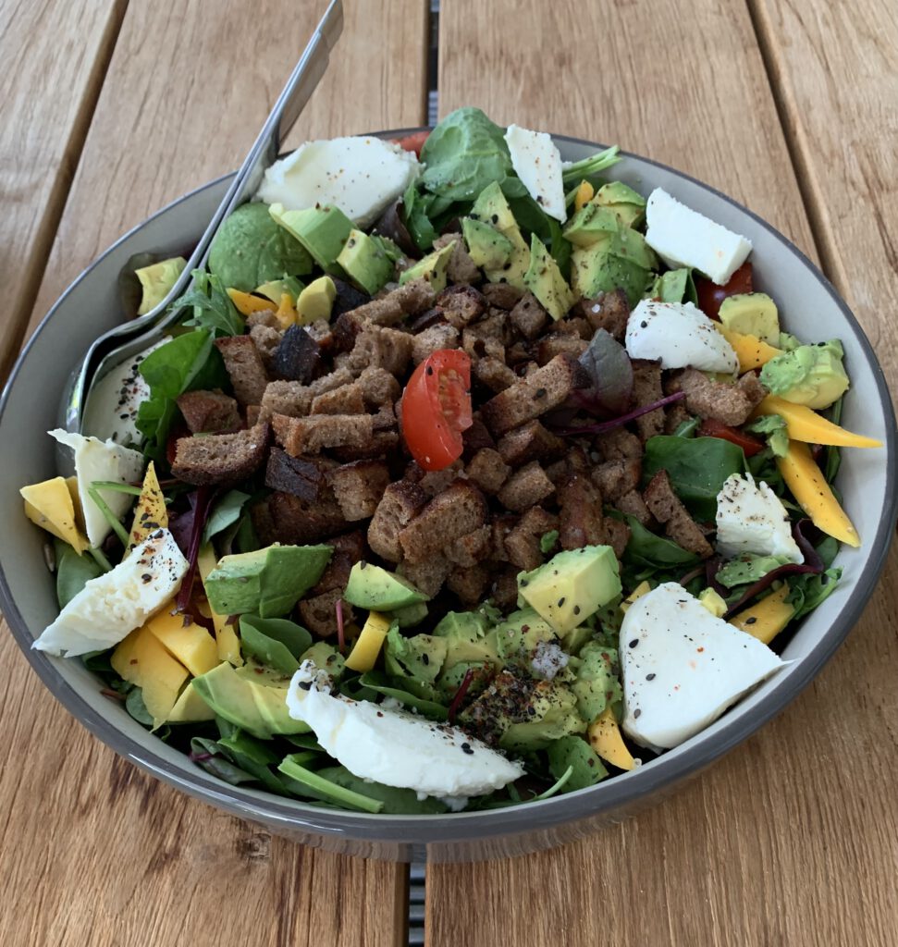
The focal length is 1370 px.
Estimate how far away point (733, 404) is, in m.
0.443
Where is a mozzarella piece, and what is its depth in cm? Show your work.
Pixel: (395, 743)
Edges: (287, 697), (505, 784)
Size in pixels = √((505 − 287)² + (784 − 697)²) = 235 px
Physical size ≈ 6.5 cm
Depth = focal length × physical size ÷ size in pixels = 1370 × 6.5 ÷ 235 = 37.9 cm
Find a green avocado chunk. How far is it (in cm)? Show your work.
Pixel: (265, 580)
Edges: (208, 596), (329, 559)
Size in pixels = √((329 − 208)² + (596 − 559)²) = 127 px
Physical size ≈ 3.8 cm
Depth = focal length × physical size ÷ size in pixels = 1370 × 3.8 ÷ 127 = 41.0 cm
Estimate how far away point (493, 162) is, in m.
0.505
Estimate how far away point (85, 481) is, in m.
0.423
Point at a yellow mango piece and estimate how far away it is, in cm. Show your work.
Pixel: (811, 424)
Edges: (758, 404), (881, 446)
Size in pixels = √((881 − 758)² + (446 − 404)²) = 130 px
Physical size ≈ 4.2 cm
Depth = focal length × physical size ÷ size in pixels = 1370 × 4.2 ÷ 130 = 44.3 cm
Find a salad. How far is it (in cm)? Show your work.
Pixel: (452, 479)
Edges: (61, 585), (843, 373)
Size in pixels = √((843 − 61)² + (585 − 373)²) = 810 px
Physical size ≈ 25.7 cm
Depth = focal length × physical size ÷ size in pixels = 1370 × 25.7 ÷ 810 = 43.5 cm
